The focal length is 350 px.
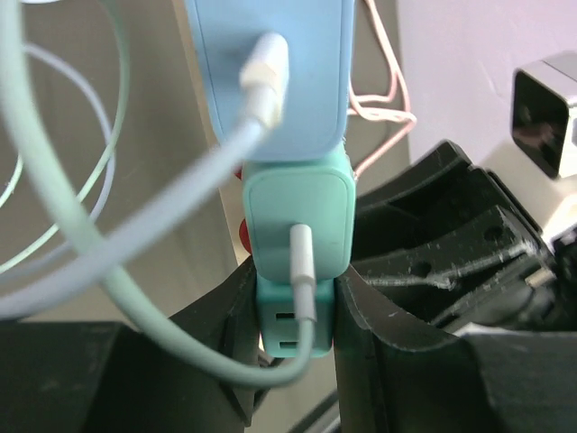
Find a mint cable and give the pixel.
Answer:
(134,298)

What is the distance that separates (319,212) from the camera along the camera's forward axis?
99 mm

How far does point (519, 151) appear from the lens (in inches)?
6.95

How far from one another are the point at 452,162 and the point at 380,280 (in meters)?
0.076

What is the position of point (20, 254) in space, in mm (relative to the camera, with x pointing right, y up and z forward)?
(-168, -23, 214)

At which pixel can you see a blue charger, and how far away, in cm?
(315,81), 7.6 cm

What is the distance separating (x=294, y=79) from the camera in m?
0.076

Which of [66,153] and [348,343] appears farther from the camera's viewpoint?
[66,153]

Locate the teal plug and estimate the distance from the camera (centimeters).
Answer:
(302, 225), 10.1 centimeters

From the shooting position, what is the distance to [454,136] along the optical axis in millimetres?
568

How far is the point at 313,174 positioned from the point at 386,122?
0.461 metres

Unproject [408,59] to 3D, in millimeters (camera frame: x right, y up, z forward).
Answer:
(189, 258, 570)

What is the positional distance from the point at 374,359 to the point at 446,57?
1.973 feet

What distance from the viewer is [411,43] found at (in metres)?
0.568

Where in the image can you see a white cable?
(181, 208)

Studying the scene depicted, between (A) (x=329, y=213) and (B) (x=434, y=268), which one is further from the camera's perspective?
(B) (x=434, y=268)

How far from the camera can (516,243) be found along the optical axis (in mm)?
140

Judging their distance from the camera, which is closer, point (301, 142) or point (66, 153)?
point (301, 142)

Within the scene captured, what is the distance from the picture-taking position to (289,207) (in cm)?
9.8

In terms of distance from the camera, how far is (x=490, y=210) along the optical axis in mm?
152

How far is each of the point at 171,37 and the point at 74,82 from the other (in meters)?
0.087
